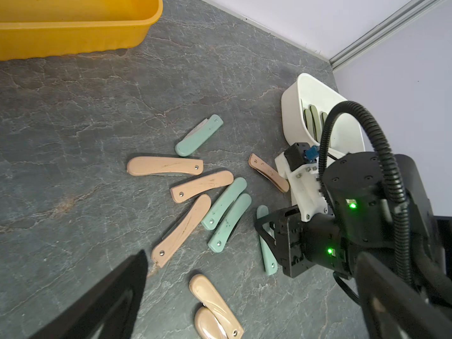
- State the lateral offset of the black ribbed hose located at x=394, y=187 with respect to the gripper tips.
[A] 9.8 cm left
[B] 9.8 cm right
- B
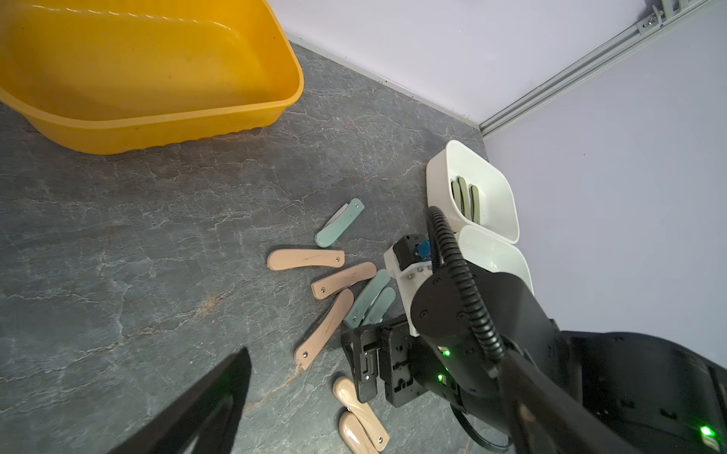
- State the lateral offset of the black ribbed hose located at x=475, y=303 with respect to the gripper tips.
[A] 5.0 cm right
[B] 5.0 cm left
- A
